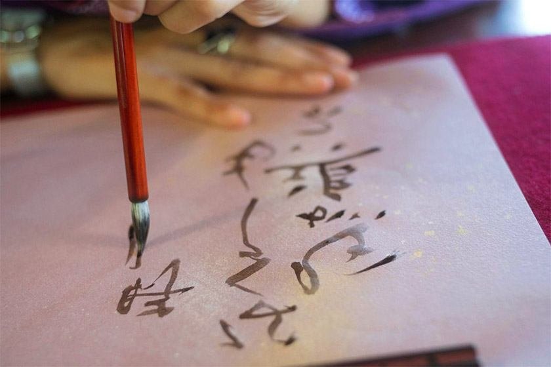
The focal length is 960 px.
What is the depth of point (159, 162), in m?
0.40
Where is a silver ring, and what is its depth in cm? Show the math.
Location: (218, 42)
Endpoints: (198, 52), (235, 33)
Apparent size = √((235 − 198)² + (52 − 33)²) = 42 px
Actual size ≈ 2.0 cm
Depth = focal length × actual size ÷ apparent size = 960 × 2.0 ÷ 42 = 45.7 cm
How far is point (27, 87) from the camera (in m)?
0.46
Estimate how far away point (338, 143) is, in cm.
39.5
